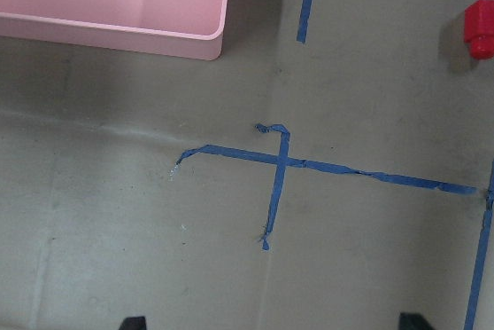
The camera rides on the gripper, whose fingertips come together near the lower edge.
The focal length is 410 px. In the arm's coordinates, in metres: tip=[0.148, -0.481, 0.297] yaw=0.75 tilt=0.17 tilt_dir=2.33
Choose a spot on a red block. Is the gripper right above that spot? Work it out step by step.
Red block: pixel (484, 27)
Spot straight below the gripper: (253, 243)
Gap right in the picture ≈ 0.248 m
Gap up in the picture ≈ 0.223 m
Picture right, in the arm's axes = (cos(yaw), sin(yaw)) = (cos(0.75), sin(0.75)) = (0.732, 0.682)
Picture up, in the arm's axes = (-sin(yaw), cos(yaw)) = (-0.682, 0.732)
Move = gap right × picture right + gap up × picture up = 0.248 × (0.732, 0.682) + 0.223 × (-0.682, 0.732) = (0.029, 0.332) m
Target = tip + move = (0.148, -0.481) + (0.029, 0.332) = (0.177, -0.149) m
Length of the move = √(0.029² + 0.332²) = 0.333 m
Lined up (within 0.02 m)? 0.333 ≥ 0.02, so no
